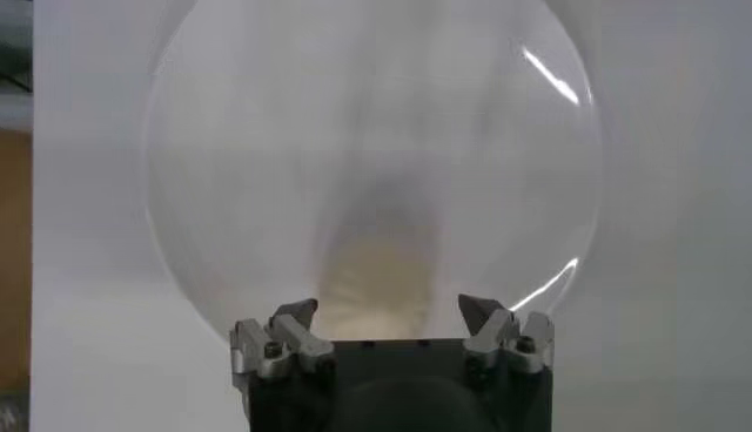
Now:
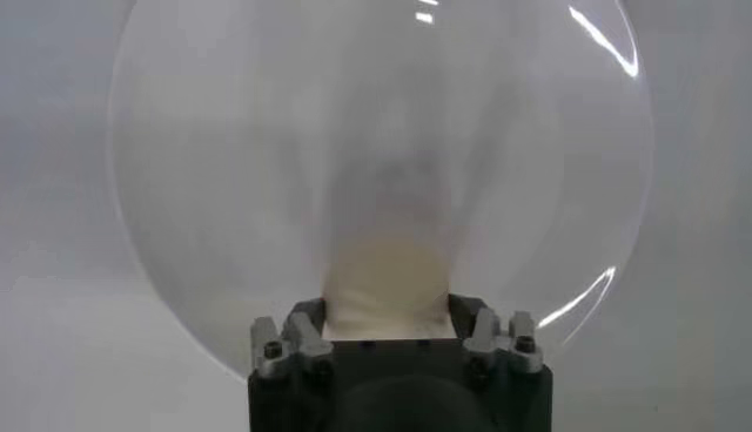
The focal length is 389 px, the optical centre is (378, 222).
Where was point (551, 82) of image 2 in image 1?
[518, 108]
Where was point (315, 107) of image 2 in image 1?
[317, 129]
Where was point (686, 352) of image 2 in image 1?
[640, 340]
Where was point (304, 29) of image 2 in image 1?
[308, 65]
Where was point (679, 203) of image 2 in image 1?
[631, 210]
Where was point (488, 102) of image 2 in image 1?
[464, 125]
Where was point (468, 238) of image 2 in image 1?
[448, 241]
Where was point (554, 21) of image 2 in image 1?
[518, 57]
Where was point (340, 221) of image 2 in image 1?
[338, 226]
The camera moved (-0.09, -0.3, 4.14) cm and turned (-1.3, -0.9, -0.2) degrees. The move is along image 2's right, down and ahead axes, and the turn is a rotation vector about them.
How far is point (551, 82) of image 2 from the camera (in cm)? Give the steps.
Match in image 1: (518, 108)
Lens distortion: small
Corrected for the turn = (518, 108) rotated by (1.3, 0.9, 0.2) degrees = (526, 98)
Shift in x = 526 - 551 = -25 px
Pixels from centre = 526 - 378 = 148 px
Depth = (focal length * move right - pixels from centre * move ahead) / shift = (389 * (-0.09) - 148 * 4.14) / (-25) = (-35.01 - 612.72) / (-25) = -647.73 / (-25) = 25.9 cm
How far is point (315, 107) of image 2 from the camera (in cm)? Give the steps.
Match in image 1: (317, 129)
Lens distortion: small
Corrected for the turn = (317, 129) rotated by (1.3, 0.9, 0.2) degrees = (323, 120)
Shift in y = 120 - 107 = 13 px
Pixels from centre = 120 - 222 = -102 px
Depth = (focal length * move down - pixels from centre * move ahead) / shift = (389 * (-0.3) - (-102) * 4.14) / 13 = (-116.7 - (-422.28)) / 13 = 305.58 / 13 = 23.5 cm
